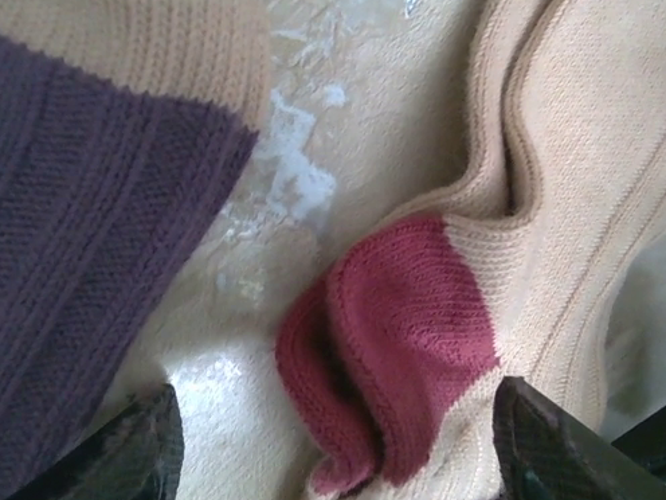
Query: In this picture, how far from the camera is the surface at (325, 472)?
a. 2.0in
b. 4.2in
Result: b.
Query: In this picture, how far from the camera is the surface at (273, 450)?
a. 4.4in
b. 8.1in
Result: a.
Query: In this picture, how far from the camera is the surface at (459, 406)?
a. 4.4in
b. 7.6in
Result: a.
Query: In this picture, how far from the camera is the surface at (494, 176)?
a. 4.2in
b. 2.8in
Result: a.
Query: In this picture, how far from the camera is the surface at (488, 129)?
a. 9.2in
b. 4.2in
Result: b.
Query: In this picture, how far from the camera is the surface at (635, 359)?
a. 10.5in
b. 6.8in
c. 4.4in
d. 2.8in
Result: b.
